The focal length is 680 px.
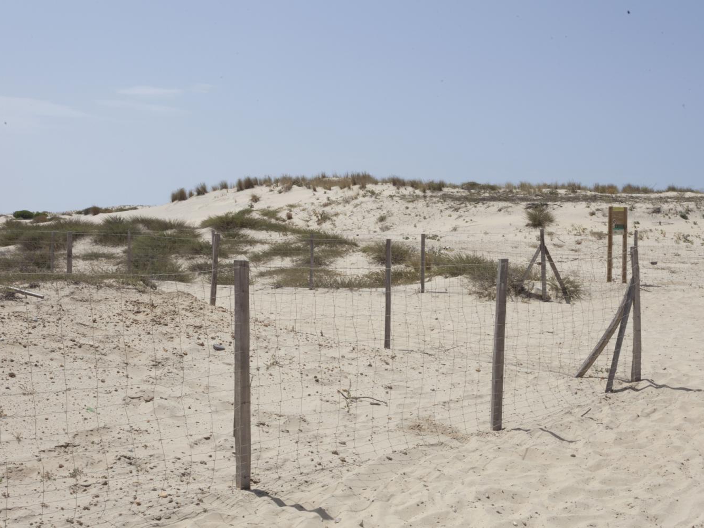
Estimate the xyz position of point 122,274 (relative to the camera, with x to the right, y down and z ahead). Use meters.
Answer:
(-3.72, 0.17, 11.11)

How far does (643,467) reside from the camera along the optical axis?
5.53 meters

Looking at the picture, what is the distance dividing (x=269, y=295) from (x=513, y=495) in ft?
33.7

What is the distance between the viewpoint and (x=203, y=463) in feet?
18.3

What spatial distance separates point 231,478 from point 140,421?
1.51m

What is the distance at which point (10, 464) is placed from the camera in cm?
530

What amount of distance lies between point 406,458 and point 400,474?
0.40 metres

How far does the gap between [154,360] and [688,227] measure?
85.8ft

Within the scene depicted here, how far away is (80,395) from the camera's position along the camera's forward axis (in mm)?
6751

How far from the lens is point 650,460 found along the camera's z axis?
5.68 meters

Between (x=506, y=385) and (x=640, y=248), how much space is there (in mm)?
17088

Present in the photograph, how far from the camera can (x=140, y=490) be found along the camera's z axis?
16.4 feet

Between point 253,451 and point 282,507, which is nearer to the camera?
point 282,507

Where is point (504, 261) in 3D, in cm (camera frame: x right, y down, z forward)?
(144, -2, 642)

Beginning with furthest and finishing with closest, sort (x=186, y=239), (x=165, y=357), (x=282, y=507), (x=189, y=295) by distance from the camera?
(x=186, y=239) > (x=189, y=295) > (x=165, y=357) > (x=282, y=507)

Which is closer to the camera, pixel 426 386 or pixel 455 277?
pixel 426 386

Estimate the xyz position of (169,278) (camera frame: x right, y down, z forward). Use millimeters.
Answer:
(-4602, 367, 17307)

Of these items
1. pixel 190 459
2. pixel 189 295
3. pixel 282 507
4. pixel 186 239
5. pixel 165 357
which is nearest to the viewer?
pixel 282 507

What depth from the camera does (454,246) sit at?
79.4 ft

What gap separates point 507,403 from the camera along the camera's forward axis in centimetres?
749

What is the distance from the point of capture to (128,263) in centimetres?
1815

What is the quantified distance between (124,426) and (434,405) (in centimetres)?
317

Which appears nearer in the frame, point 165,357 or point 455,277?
point 165,357
